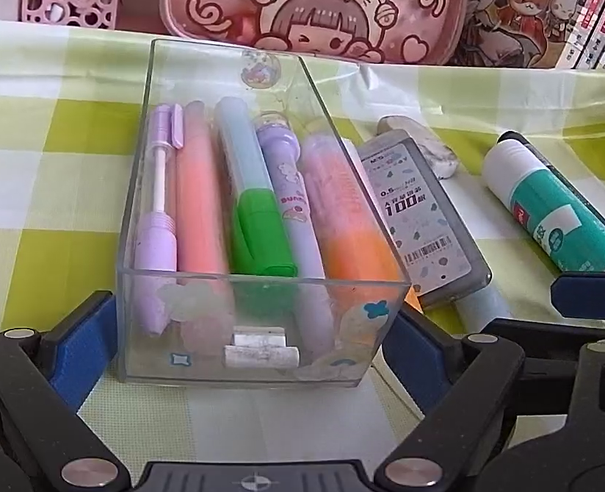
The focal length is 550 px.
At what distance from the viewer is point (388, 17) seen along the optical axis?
36.2 cm

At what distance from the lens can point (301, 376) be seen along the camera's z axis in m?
0.152

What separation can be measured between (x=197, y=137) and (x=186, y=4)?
0.488ft

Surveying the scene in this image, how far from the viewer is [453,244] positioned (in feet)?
0.682

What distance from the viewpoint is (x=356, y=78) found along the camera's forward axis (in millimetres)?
340

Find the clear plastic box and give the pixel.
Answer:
[257,276]

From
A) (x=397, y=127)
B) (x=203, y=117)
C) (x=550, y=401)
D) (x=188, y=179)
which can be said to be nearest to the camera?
(x=550, y=401)

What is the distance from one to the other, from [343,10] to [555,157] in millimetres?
175

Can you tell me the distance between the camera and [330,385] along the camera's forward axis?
0.162m

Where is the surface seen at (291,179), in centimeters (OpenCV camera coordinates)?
(-0.4, -2.5, 20.5)

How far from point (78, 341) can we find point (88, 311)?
0.016 metres

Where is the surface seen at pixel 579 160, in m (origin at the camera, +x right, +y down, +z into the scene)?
(0.195, -0.054, 0.346)

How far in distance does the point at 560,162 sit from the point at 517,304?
17.0cm

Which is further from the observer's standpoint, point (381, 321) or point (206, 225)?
point (206, 225)

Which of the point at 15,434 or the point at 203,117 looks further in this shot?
the point at 203,117

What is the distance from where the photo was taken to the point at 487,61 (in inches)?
15.39

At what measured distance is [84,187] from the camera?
210 mm

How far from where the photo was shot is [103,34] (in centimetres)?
25.5
